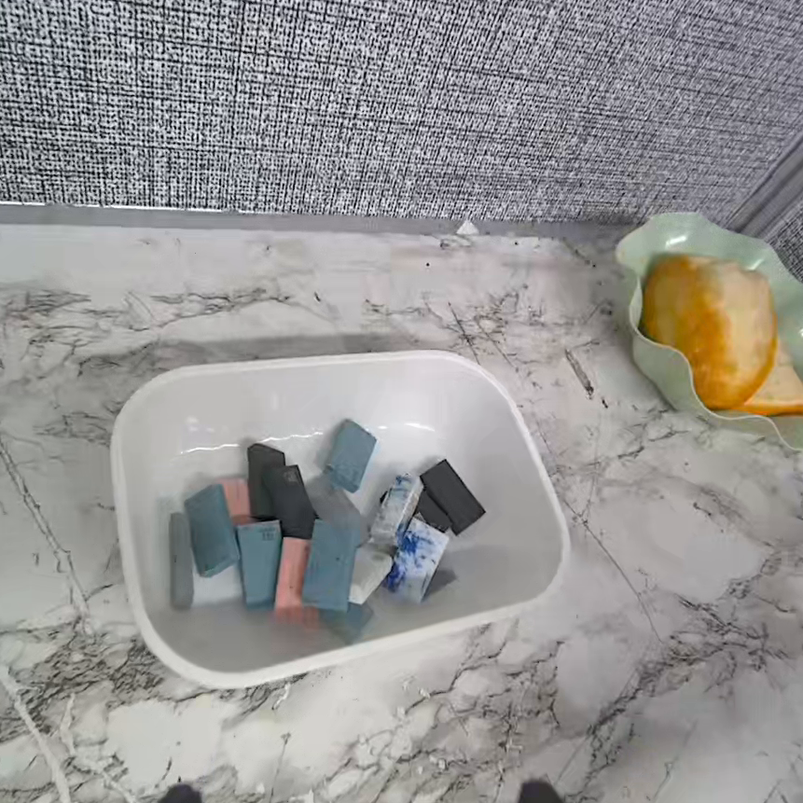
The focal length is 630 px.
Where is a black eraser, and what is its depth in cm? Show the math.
Position in the image: (445, 487)
Opposite edges: (429, 469), (471, 524)
Size in the image = sqrt((471 - 429)**2 + (524 - 469)**2) = 69 px
Actual size ~ 4.3 cm
Depth = focal length * actual size / size in the image = 630 * 4.3 / 69 = 39.3 cm
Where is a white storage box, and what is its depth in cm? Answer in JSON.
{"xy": [433, 406], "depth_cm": 42.1}
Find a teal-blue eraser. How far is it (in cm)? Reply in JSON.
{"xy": [258, 537], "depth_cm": 34.9}
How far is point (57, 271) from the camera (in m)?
0.42
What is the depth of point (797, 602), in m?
0.47
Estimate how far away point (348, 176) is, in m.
0.52
